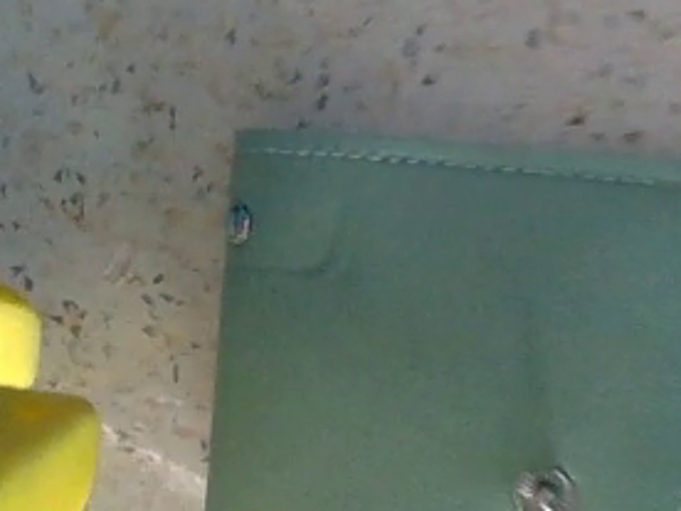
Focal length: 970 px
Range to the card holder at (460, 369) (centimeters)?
Close to 15.8 centimeters.
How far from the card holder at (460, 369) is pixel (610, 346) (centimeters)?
I'd say 2.5 centimeters.
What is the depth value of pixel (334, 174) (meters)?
About 0.163 meters from the camera.
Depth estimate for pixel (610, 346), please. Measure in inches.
Somewhere near 6.1 inches.
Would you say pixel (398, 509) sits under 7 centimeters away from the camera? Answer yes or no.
no
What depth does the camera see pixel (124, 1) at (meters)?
0.179 meters from the camera.
